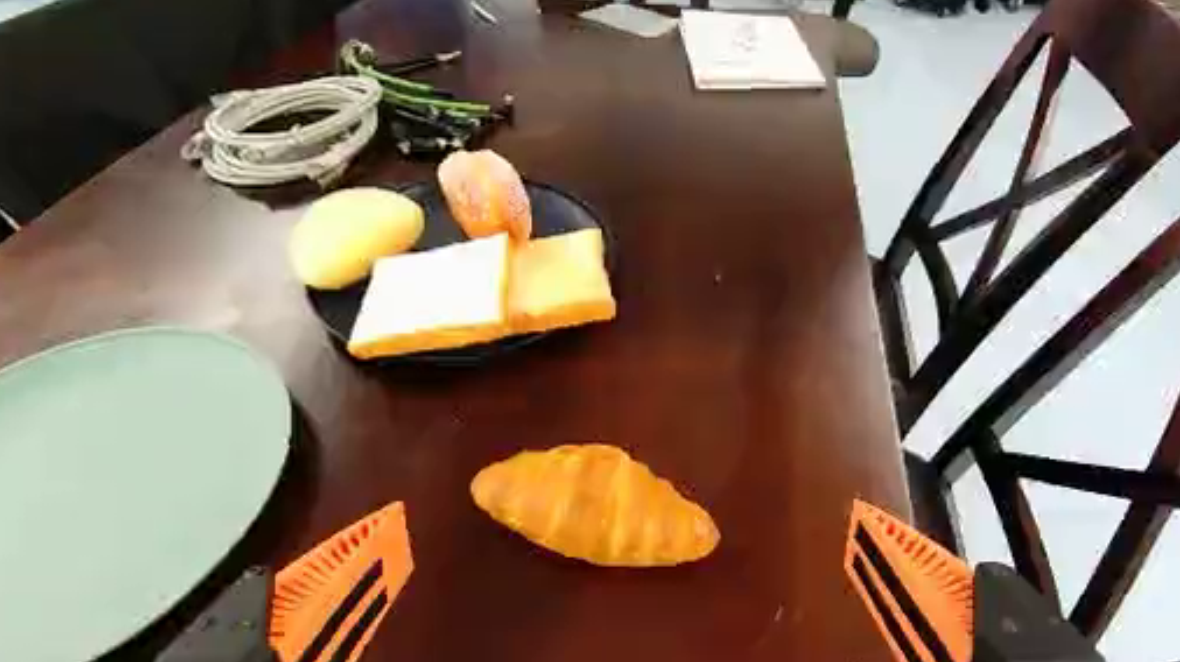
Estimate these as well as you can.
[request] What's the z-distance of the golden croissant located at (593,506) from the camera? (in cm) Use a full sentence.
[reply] The golden croissant located at (593,506) is at a depth of 29.5 centimetres.
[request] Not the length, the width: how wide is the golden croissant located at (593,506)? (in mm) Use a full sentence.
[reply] The width of the golden croissant located at (593,506) is 65 millimetres.
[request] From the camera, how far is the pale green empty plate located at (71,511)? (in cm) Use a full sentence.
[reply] The depth of the pale green empty plate located at (71,511) is 31.0 centimetres.
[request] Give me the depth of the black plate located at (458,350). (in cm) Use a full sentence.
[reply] In this image, the depth of the black plate located at (458,350) is roughly 40.4 centimetres.
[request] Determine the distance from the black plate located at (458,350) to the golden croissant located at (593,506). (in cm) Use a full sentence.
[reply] The black plate located at (458,350) and the golden croissant located at (593,506) sit about 17.7 centimetres from each other.
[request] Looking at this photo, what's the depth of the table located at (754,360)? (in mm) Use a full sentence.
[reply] Relative to the camera, the table located at (754,360) sits at a depth of 416 millimetres.
